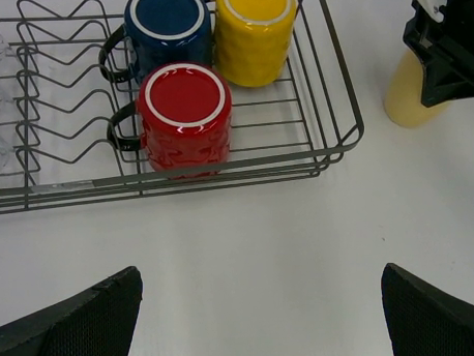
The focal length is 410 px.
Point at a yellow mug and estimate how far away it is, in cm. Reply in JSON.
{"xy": [255, 4], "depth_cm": 40.7}
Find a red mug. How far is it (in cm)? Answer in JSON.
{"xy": [181, 105], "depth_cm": 35.0}
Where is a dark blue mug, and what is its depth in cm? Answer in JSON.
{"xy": [166, 29], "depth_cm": 37.9}
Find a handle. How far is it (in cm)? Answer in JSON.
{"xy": [115, 77], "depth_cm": 44.0}
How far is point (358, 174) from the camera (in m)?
0.48
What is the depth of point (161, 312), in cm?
39.2
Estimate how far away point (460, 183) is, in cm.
49.0
